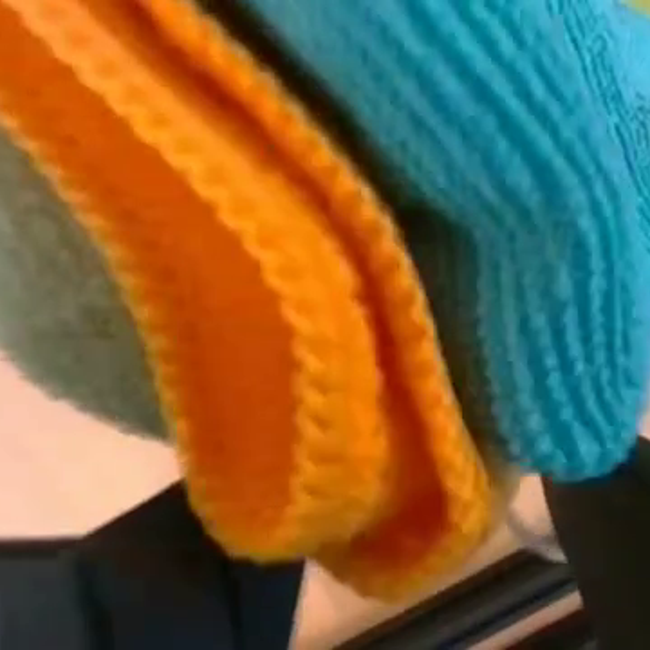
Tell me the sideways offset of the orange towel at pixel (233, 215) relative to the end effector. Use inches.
Left: 0.9 inches
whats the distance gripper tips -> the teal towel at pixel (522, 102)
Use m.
0.066 metres
